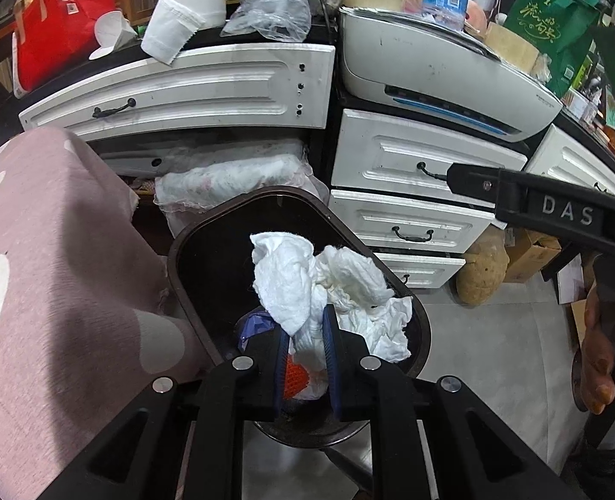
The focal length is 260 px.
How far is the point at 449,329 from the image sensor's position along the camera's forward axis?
0.786 m

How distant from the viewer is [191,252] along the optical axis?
12.17 inches

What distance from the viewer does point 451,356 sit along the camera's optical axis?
73.0 cm

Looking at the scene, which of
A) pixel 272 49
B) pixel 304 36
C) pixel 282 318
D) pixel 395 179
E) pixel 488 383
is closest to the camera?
pixel 282 318

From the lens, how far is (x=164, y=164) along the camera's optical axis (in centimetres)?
53.7

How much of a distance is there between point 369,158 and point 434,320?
0.630m

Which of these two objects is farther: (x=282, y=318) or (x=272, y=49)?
(x=272, y=49)

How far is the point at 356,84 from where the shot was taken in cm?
33.6

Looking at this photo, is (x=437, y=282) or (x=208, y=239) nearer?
(x=208, y=239)

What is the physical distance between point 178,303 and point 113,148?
2.006ft

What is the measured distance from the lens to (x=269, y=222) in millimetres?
376

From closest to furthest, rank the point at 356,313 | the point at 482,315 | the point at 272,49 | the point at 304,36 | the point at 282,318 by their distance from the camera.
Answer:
the point at 282,318 → the point at 356,313 → the point at 304,36 → the point at 272,49 → the point at 482,315

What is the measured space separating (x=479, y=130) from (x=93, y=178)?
0.545 meters

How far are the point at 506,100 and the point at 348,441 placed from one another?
861 mm

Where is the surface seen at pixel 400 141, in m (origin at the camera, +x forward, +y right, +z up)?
(0.415, 0.164, 0.191)

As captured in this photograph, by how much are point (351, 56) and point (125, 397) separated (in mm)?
427

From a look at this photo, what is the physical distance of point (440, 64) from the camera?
0.846 feet

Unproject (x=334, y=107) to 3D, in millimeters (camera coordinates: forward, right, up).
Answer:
(388, 45, 235)

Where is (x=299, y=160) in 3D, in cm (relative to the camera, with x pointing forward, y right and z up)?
(46.9, -1.5, 16.6)

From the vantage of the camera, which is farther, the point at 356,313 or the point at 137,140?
the point at 137,140

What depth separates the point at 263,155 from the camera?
47.3cm

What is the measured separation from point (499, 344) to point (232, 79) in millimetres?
1118

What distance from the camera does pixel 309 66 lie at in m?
0.306
